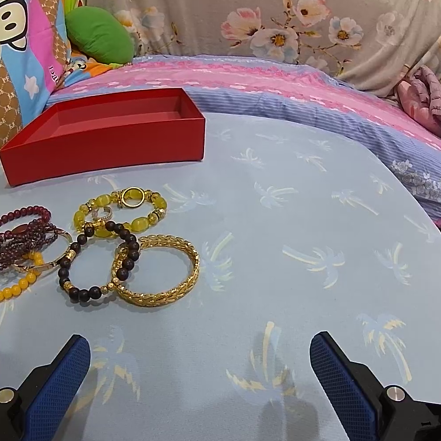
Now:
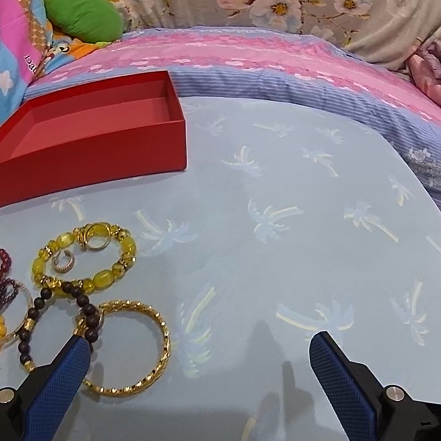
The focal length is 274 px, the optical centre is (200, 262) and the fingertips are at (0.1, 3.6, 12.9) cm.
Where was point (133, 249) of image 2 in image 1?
[164, 206]
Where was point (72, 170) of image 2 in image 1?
[105, 153]
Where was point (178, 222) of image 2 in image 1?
[200, 192]
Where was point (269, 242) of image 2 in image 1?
[273, 208]
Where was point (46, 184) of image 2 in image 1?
[81, 164]
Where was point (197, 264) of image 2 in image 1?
[216, 219]
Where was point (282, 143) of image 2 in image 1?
[280, 148]
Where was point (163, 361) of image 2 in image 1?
[194, 275]
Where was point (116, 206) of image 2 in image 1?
[146, 180]
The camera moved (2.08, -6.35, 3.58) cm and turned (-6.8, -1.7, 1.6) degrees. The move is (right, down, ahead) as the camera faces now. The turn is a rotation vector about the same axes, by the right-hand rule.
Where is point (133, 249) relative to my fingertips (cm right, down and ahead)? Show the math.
In image 1: (164, 206)
Lens distortion: small
Corrected for the turn = (164, 206) rotated by (6.8, 1.7, -1.6) degrees = (169, 172)
Shift in y = 172 - 249 = -77 px
Pixels from centre = 172 - 262 = -90 px
Depth = (focal length * move down - pixels from centre * move ahead) / shift = (274 * (-6.35) - (-90) * 3.58) / (-77) = (-1739.9 - (-322.2)) / (-77) = -1417.7 / (-77) = 18.4 cm
Right of the camera = (x - centre x) * depth / focal length = (133 - 200) * 18.4 / 274 = -4.5 cm
Down from the camera = (y - centre y) * depth / focal length = (249 - 262) * 18.4 / 274 = -0.9 cm
From the fingertips = (right, down, depth) - fingertips = (-4.5, -0.9, 18.4) - (0.1, 3.6, 12.9) = (-4.6, -4.5, 5.5) cm
If I closed now, would that point be between the fingertips? no
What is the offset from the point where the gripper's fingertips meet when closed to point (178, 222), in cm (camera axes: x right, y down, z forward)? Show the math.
In image 1: (200, 192)
Lens distortion: small
Corrected for the turn = (200, 192) rotated by (6.8, 1.7, -1.6) degrees = (206, 156)
Shift in y = 156 - 222 = -66 px
Pixels from centre = 156 - 262 = -106 px
Depth = (focal length * move down - pixels from centre * move ahead) / shift = (274 * (-6.35) - (-106) * 3.58) / (-66) = (-1739.9 - (-379.48)) / (-66) = -1360.42 / (-66) = 20.6 cm
Right of the camera = (x - centre x) * depth / focal length = (178 - 200) * 20.6 / 274 = -1.7 cm
Down from the camera = (y - centre y) * depth / focal length = (222 - 262) * 20.6 / 274 = -3.0 cm
From the fingertips = (right, down, depth) - fingertips = (-1.7, -3.0, 20.6) - (0.1, 3.6, 12.9) = (-1.8, -6.6, 7.7) cm
If I closed now, would that point be between the fingertips? no
